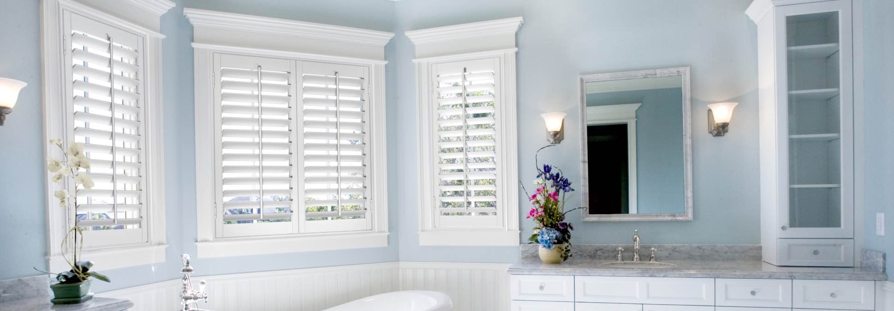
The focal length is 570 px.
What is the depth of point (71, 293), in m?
2.541
